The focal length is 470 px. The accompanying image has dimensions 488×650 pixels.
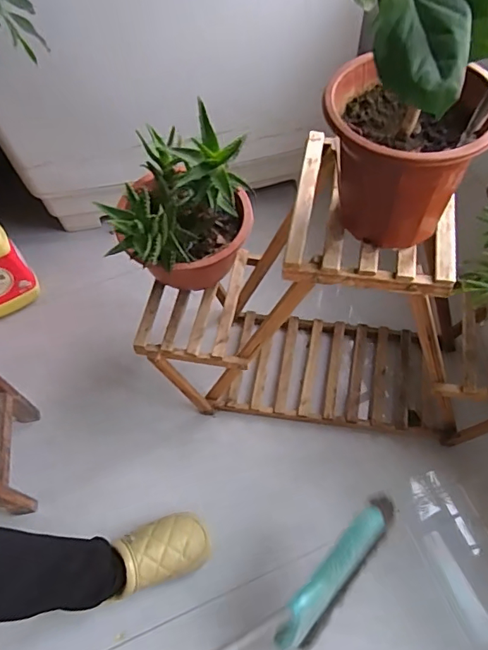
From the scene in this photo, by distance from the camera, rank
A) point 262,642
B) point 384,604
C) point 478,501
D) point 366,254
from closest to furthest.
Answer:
point 366,254
point 262,642
point 384,604
point 478,501

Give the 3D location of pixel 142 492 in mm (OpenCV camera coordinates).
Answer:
(-220, 367, 1007)

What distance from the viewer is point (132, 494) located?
1006 mm

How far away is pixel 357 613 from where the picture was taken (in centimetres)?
81.5

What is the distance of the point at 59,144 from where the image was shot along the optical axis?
1120mm

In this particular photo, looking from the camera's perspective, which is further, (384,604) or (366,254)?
(384,604)

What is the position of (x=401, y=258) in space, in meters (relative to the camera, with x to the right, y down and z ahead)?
(0.200, -0.083, 0.596)

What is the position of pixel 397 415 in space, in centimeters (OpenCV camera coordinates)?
(33.9, 20.2, 100.1)

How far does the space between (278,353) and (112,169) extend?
0.59 meters

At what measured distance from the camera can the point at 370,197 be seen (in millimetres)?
612

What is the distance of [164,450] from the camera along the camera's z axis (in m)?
1.04

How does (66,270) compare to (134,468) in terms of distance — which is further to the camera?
(66,270)

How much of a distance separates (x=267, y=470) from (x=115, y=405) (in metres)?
0.38

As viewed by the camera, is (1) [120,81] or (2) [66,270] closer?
(1) [120,81]

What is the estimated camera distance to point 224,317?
884mm

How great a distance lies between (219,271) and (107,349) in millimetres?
438

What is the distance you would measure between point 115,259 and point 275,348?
1.620 feet

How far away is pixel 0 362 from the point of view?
113.7 centimetres

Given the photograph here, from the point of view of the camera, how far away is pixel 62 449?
1051mm

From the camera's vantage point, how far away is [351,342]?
1.12 meters

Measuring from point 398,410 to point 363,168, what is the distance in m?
0.59

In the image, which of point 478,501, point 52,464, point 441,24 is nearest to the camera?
point 441,24

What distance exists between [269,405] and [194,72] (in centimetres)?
74.3
